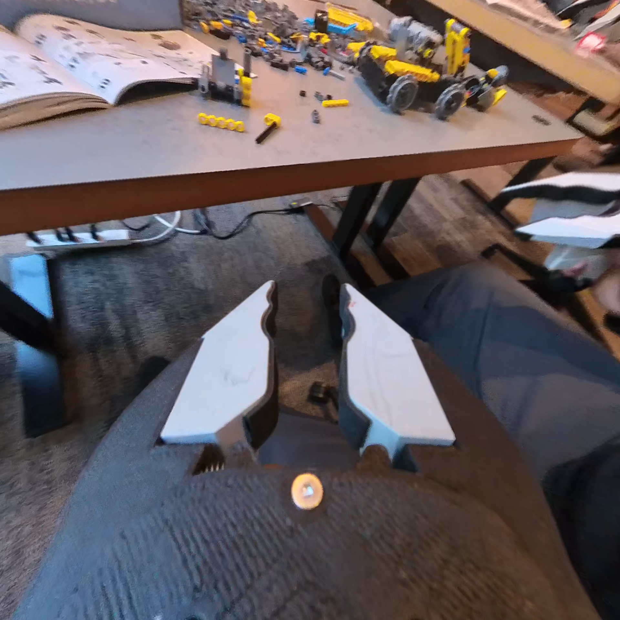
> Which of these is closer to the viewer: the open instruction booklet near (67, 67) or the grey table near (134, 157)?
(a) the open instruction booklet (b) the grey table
(b)
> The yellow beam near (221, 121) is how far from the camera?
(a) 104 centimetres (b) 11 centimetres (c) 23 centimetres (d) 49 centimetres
(c)
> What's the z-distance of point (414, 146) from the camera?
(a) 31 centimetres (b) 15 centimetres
(a)
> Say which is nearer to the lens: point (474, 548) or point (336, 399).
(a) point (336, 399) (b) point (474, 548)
(b)
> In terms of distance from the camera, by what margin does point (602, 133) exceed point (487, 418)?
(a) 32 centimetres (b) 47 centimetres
(b)
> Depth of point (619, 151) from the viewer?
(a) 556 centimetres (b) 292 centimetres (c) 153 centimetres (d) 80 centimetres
(d)
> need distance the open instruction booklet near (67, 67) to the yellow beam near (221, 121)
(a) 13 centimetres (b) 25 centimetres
(a)
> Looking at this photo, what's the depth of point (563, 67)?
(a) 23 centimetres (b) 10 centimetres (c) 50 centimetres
(c)
